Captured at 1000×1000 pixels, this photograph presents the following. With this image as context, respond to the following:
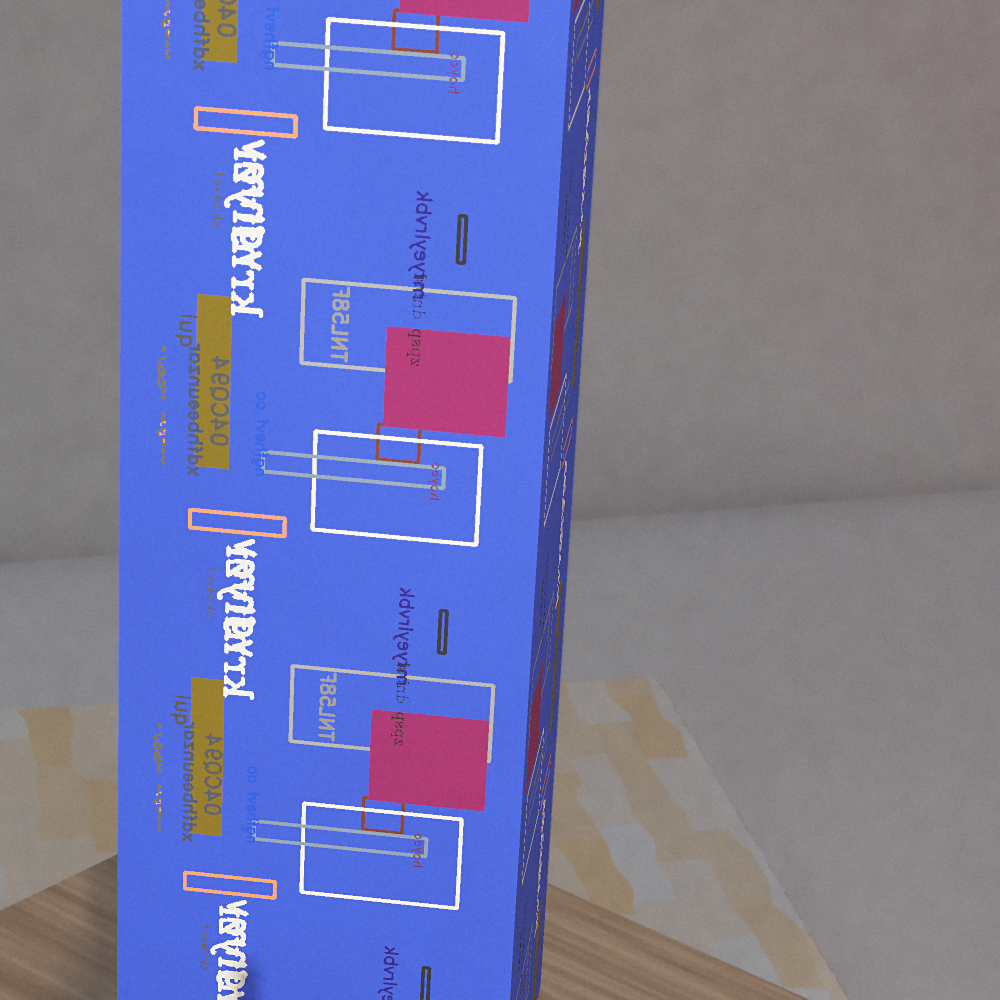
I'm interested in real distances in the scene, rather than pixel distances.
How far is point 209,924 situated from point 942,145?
315.3cm

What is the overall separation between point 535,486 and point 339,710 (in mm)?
54

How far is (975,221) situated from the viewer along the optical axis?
12.021 feet

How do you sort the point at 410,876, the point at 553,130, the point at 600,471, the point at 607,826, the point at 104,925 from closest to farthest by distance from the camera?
1. the point at 553,130
2. the point at 410,876
3. the point at 104,925
4. the point at 607,826
5. the point at 600,471

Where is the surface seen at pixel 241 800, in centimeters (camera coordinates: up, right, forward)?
(-5.2, -4.4, 53.8)

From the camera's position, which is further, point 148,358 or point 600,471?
point 600,471

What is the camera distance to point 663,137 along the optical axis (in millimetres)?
3502

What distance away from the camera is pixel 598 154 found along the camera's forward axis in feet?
11.44

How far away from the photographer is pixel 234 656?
527 millimetres

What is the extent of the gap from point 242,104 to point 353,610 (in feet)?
0.29

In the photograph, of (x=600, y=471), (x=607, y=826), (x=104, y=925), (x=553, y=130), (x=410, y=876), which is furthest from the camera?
(x=600, y=471)

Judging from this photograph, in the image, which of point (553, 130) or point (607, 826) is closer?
point (553, 130)

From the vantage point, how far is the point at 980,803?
304.8cm

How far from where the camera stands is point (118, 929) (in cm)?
55.0

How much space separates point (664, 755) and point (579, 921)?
1.07 metres

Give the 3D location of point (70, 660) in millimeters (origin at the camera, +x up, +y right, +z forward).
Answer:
(-166, -445, 3239)

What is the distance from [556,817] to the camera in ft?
5.39

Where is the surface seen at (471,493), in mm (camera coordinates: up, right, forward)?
(1, -5, 511)

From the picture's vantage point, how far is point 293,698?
52.9cm

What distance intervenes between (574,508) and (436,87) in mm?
3165

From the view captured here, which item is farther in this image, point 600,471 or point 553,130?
point 600,471

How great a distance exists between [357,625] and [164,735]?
0.04 m

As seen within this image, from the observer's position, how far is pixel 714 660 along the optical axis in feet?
10.89
